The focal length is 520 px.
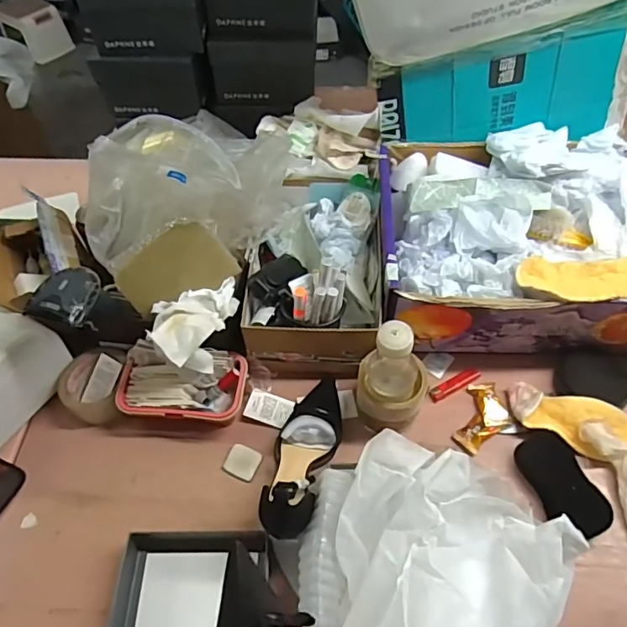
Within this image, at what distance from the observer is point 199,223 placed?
2.276 ft

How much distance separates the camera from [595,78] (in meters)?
0.736

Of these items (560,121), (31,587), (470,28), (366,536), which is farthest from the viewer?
(560,121)

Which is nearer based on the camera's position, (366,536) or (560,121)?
(366,536)

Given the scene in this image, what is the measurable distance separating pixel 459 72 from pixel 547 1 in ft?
0.433

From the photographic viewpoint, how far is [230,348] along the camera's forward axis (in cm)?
72.2

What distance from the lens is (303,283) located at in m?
0.711

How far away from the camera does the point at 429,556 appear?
457 millimetres

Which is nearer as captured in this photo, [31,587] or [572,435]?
[31,587]

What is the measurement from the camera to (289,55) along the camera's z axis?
2.945 feet

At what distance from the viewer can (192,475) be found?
0.691 m

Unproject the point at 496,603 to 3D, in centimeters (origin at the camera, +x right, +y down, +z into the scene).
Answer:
(15.4, 24.3, 43.9)

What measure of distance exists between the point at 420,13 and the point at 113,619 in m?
0.787

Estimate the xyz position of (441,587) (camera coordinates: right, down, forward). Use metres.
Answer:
(0.109, 0.233, 0.443)

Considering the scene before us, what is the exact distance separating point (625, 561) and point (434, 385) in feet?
0.968

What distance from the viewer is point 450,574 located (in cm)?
45.4

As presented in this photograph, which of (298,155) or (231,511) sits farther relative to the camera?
(298,155)

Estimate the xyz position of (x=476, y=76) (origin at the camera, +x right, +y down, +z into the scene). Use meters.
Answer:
(0.230, -0.335, 0.739)

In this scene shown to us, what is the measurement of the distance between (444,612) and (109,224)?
1.877ft

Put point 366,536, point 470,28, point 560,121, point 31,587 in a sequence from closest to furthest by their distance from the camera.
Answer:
point 366,536, point 31,587, point 470,28, point 560,121

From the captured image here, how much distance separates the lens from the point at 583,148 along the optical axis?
0.781 metres

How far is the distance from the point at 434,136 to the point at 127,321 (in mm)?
548

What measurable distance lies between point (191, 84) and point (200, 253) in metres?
0.370
